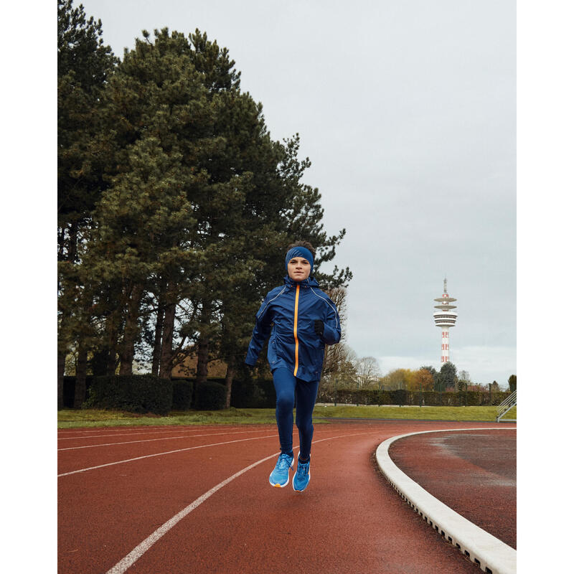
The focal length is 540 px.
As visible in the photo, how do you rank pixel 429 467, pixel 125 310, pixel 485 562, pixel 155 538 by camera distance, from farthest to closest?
pixel 125 310 → pixel 429 467 → pixel 155 538 → pixel 485 562

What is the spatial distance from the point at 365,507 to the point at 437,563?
179cm

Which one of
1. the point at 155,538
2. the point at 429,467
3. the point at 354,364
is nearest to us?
the point at 155,538

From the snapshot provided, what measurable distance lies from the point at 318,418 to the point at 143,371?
15934mm

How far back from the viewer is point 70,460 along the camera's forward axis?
8867mm

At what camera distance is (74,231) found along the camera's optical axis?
27.2 m

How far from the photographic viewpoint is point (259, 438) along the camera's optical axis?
582 inches

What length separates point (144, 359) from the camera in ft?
109

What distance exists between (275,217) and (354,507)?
2459cm

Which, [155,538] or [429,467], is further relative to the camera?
[429,467]

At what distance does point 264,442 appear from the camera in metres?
13.3

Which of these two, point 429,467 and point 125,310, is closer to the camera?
point 429,467

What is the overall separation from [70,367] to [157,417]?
19562mm

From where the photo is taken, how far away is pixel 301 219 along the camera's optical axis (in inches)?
1188

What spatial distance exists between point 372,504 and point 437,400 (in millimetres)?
49510

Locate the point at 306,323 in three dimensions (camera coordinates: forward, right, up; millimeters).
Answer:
(5227, 183, -348)

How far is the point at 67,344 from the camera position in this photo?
798 inches

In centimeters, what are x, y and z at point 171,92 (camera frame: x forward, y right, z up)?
(2303, -487, 824)

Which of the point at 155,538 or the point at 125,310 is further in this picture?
the point at 125,310

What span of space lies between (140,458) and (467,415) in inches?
1238

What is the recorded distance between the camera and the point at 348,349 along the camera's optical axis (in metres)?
50.8

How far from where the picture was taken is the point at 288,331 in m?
5.25

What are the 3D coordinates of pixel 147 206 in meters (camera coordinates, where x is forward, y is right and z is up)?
(20.69, -5.30, 3.04)
